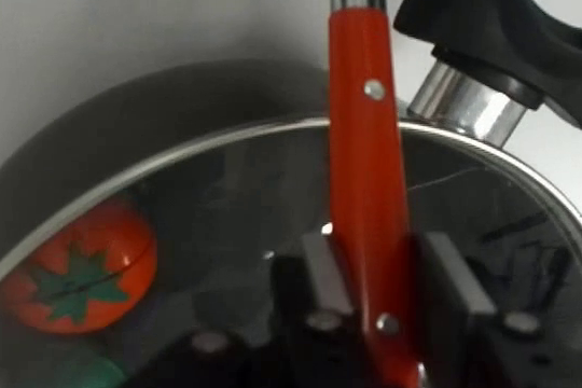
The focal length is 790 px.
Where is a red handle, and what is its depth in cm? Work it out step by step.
Position in the image: (368, 190)
Edge pixels: (331, 204), (405, 197)
Apparent span = sqrt((405 - 331)^2 + (204 - 197)^2) = 74 px
Physical span ≈ 1.6 cm
Distance = focal length * physical span / apparent span = 790 * 1.6 / 74 = 17.1 cm
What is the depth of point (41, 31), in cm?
28.8
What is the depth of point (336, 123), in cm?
17.7
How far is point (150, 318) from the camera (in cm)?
31.0
